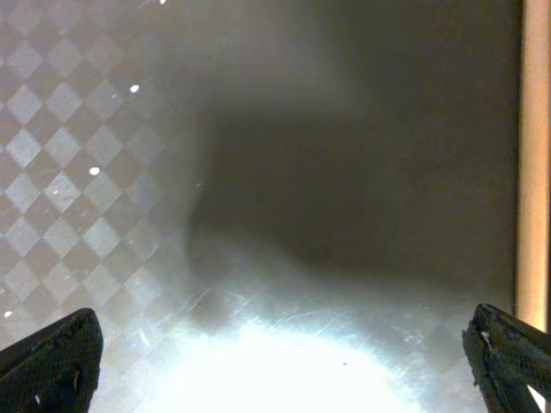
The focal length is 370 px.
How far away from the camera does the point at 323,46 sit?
13.1cm

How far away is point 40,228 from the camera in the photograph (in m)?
0.147

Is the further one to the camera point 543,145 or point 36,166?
point 36,166

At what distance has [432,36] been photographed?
125 millimetres

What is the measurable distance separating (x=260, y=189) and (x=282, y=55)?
0.160ft

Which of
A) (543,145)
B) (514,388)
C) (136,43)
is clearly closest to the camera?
(514,388)

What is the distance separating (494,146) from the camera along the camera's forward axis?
0.122 m

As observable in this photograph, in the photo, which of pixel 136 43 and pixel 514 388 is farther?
pixel 136 43

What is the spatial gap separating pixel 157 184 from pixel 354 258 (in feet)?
0.252

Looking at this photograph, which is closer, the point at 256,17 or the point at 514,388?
the point at 514,388

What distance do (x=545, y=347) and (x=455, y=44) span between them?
3.87 inches

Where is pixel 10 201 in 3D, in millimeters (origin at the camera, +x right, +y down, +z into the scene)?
(-107, -2, 149)

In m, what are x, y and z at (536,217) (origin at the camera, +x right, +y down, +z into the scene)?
(0.083, 0.003, 0.117)

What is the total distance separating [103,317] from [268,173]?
0.275ft

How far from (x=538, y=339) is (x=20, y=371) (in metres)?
0.099

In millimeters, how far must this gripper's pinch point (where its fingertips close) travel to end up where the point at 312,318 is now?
38

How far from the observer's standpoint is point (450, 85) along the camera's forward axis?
12.4 cm

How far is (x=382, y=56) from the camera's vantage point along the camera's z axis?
0.419 ft

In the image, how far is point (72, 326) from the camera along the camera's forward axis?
0.272 ft

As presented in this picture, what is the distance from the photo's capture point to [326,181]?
0.130 meters

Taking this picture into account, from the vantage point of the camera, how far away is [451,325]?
0.406 ft

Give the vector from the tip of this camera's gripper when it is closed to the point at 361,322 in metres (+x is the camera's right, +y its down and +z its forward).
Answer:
(0.029, 0.006, 0.033)

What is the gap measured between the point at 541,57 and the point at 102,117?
0.155m

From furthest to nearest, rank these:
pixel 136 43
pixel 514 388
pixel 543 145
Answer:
pixel 136 43
pixel 543 145
pixel 514 388

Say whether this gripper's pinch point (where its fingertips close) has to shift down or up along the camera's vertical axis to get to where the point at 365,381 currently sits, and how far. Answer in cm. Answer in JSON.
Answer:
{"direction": "down", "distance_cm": 2.6}

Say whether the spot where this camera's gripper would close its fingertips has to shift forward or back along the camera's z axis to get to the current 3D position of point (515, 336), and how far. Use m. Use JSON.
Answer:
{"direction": "back", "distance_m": 0.019}

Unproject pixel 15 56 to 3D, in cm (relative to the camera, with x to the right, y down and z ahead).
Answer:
(-10.5, -6.1, 15.0)
